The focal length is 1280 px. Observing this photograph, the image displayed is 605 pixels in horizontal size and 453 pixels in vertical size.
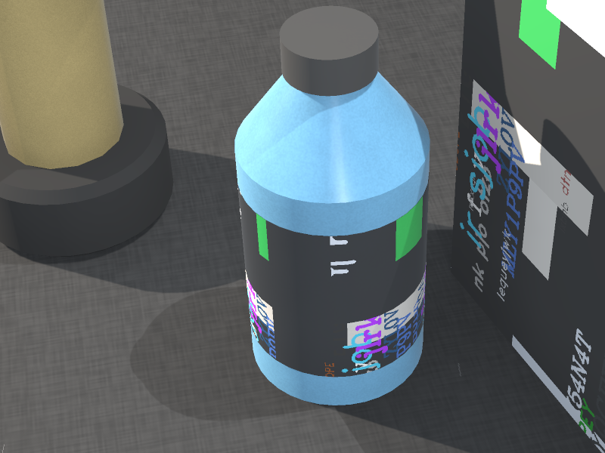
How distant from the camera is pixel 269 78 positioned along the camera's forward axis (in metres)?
0.607

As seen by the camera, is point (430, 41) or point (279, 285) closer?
point (279, 285)

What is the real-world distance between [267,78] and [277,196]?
0.720 feet

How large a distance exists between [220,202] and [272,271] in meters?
0.124

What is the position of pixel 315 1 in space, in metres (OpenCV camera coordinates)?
(0.007, -0.116, 0.658)

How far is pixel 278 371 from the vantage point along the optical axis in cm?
45.4

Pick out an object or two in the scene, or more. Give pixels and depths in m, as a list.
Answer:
- bottle (334, 216): 0.396 m

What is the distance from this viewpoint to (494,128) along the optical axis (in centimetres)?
43.0

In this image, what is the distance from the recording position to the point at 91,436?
448 millimetres

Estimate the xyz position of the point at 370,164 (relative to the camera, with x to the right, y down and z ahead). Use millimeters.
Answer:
(21, -19, 393)

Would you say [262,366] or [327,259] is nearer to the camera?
[327,259]

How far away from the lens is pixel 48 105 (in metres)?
0.485

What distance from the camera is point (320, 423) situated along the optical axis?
448mm

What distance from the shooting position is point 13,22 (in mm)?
461

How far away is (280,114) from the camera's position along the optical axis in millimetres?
396

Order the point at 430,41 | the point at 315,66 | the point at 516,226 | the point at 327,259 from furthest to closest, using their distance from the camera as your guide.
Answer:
the point at 430,41 → the point at 516,226 → the point at 327,259 → the point at 315,66

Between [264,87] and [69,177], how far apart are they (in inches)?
5.25

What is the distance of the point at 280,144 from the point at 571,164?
3.50 inches
